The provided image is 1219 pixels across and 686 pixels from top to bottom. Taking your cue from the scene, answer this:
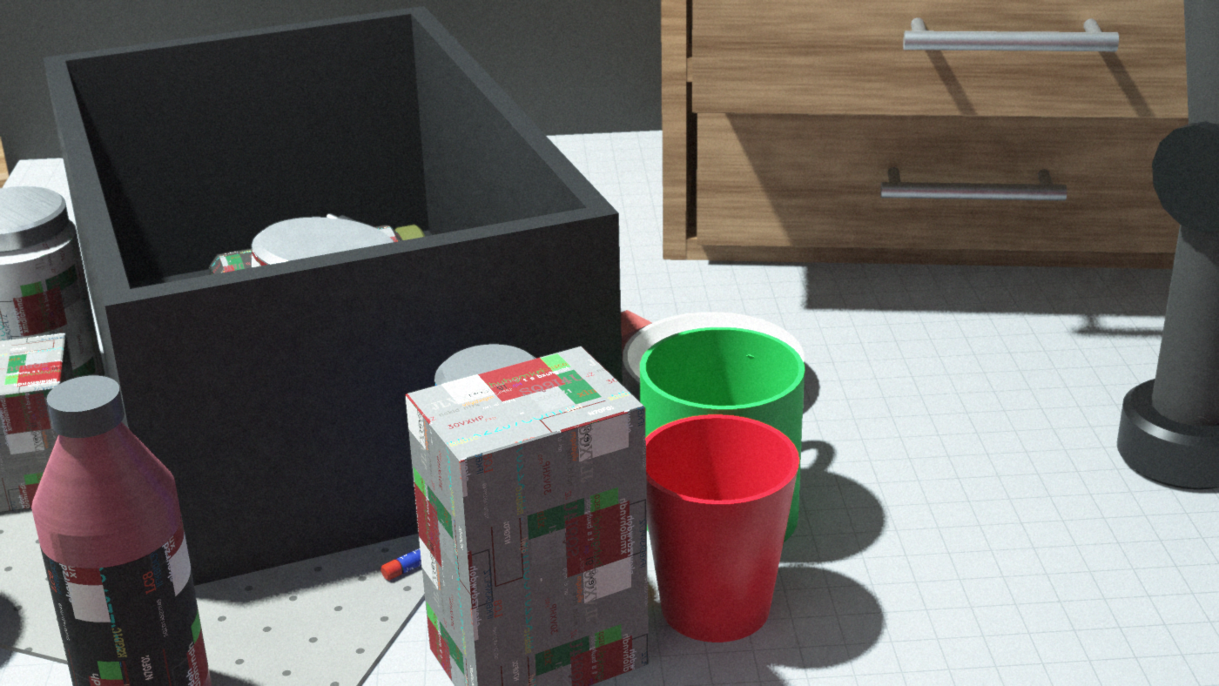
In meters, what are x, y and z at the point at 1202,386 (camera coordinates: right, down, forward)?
(0.327, 0.024, 0.910)

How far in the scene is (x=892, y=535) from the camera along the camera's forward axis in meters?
0.90

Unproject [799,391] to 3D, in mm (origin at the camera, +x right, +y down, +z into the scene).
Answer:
(99, 25, 859)

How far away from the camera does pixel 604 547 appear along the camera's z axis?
76.1cm

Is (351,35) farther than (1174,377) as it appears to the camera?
Yes

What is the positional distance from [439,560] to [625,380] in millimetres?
304

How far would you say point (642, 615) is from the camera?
791mm

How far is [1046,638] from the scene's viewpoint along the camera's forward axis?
82.0 cm

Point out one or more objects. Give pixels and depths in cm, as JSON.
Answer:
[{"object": "bottle", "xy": [115, 548], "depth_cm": 70.9}, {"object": "cup", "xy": [717, 538], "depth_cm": 78.0}]

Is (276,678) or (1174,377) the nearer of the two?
(276,678)

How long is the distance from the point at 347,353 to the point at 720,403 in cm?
21.8

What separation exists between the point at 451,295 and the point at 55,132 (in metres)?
0.67

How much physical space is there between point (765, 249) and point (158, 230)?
42.9 centimetres

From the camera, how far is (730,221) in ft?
3.82

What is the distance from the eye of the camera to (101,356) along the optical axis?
1.05 metres

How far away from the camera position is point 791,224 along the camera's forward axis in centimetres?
116.2

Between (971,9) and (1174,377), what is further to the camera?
(971,9)

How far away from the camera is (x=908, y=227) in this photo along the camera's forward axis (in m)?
1.16
